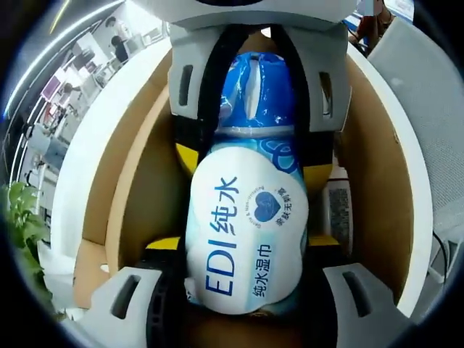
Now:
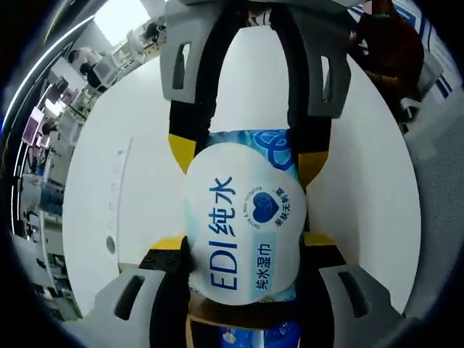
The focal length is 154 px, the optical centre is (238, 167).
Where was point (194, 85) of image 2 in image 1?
moved
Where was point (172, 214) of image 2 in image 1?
hidden
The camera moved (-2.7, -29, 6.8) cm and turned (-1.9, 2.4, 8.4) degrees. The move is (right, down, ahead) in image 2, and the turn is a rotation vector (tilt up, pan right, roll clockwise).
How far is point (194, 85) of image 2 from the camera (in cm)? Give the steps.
In image 1: it moved, so can't triangulate
Estimated depth ~ 7.1 cm
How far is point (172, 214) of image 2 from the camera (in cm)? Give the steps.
In image 1: hidden, so can't triangulate
Estimated depth ~ 20.1 cm
